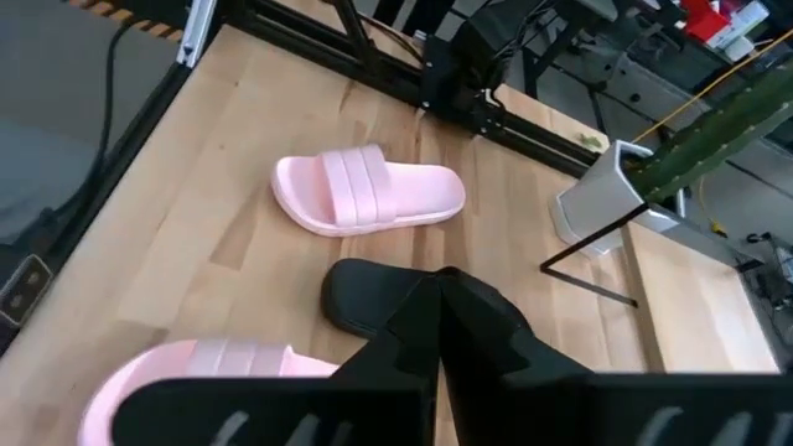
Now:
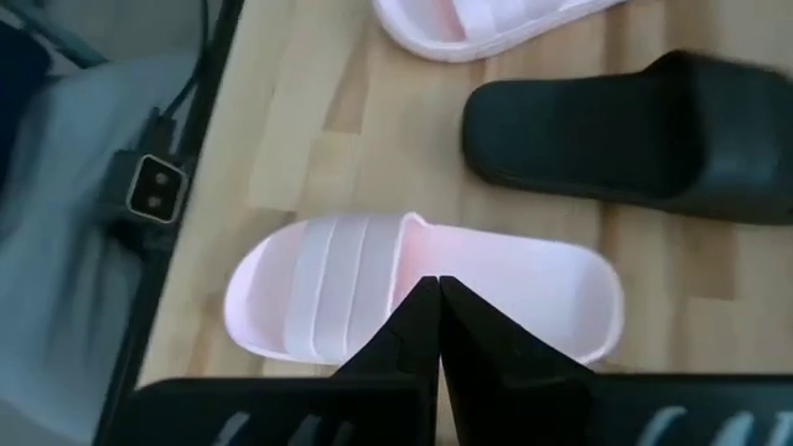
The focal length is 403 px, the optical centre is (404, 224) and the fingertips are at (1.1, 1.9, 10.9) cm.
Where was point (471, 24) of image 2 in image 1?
[341, 216]
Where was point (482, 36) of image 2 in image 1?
[346, 225]
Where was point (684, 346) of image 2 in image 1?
out of view
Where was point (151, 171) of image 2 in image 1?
[30, 271]
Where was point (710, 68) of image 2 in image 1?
[468, 282]
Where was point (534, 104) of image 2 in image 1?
[375, 280]
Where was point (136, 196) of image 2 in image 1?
[8, 295]
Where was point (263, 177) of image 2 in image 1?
[140, 292]
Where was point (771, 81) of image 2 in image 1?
[494, 292]
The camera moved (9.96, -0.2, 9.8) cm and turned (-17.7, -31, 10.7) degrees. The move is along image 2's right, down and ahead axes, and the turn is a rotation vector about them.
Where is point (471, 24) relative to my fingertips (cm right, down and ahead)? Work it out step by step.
In image 1: (341, 216)
Lens distortion: small
Corrected for the turn = (341, 216) rotated by (17.7, 31, -10.7) degrees = (557, 70)
Disparity in x = 557 - 471 = 86 px
Pixels from centre = 557 - 404 = 153 px
Depth = (focal length * move right - pixels from centre * move ahead) / disparity = (403 * 9.96 - 153 * 9.8) / 86 = (4013.88 - 1499.4) / 86 = 2514.48 / 86 = 29.2 cm
Right of the camera = (x - centre x) * depth / focal length = (471 - 404) * 29.2 / 403 = 4.9 cm
Down from the camera = (y - centre y) * depth / focal length = (24 - 224) * 29.2 / 403 = -14.5 cm
Offset = (right, down, depth) - fingertips = (4.9, -14.5, 29.2) - (1.1, 1.9, 10.9) = (3.8, -16.4, 18.3) cm
Would the fingertips close on that exact spot? no
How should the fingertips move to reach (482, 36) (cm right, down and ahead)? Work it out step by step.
In image 1: (346, 225)
Lens distortion: small
Corrected for the turn = (346, 225) rotated by (17.7, 31, -10.7) degrees = (565, 79)
Disparity in x = 565 - 482 = 83 px
Pixels from centre = 565 - 404 = 161 px
Depth = (focal length * move right - pixels from centre * move ahead) / disparity = (403 * 9.96 - 161 * 9.8) / 83 = (4013.88 - 1577.8) / 83 = 2436.08 / 83 = 29.4 cm
Right of the camera = (x - centre x) * depth / focal length = (482 - 404) * 29.4 / 403 = 5.7 cm
Down from the camera = (y - centre y) * depth / focal length = (36 - 224) * 29.4 / 403 = -13.7 cm
Offset = (right, down, depth) - fingertips = (5.7, -13.7, 29.4) - (1.1, 1.9, 10.9) = (4.6, -15.6, 18.5) cm
Would the fingertips close on that exact spot? no
